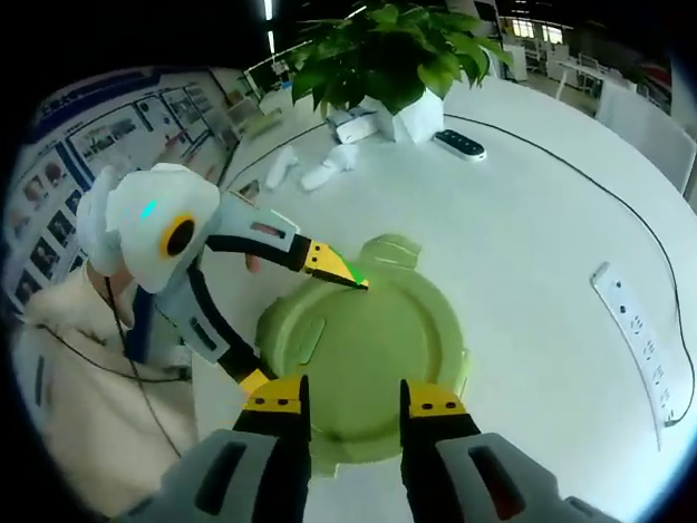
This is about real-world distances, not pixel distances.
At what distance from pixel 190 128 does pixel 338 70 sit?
364.2cm

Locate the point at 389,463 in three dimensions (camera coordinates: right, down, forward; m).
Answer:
(0.035, 0.187, 0.157)

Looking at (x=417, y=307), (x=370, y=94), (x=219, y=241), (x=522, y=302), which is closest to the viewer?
(x=219, y=241)

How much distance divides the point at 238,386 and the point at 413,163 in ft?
1.49

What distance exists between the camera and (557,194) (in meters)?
0.25

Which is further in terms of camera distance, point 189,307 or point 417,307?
point 417,307

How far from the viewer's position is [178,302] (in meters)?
0.12

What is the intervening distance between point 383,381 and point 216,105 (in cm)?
557.4

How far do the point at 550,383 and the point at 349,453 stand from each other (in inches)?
7.63

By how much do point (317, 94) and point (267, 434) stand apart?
41.1 cm

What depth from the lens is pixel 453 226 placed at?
28.5cm

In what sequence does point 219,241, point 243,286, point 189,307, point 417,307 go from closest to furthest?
point 189,307
point 219,241
point 417,307
point 243,286

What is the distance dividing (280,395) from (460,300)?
20.8 centimetres

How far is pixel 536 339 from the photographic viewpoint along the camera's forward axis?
0.17 meters

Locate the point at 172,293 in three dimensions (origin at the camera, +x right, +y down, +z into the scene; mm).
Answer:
(-112, 19, 118)

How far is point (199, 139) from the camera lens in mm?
2664

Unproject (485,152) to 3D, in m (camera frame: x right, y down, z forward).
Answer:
(0.246, -0.203, 0.345)

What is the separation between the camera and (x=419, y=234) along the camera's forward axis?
11.70 inches

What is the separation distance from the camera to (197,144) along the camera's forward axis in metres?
2.61

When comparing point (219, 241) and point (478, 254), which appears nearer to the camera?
point (219, 241)

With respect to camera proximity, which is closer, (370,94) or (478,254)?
(478,254)

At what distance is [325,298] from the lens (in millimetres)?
211

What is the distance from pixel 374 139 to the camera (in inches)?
19.38
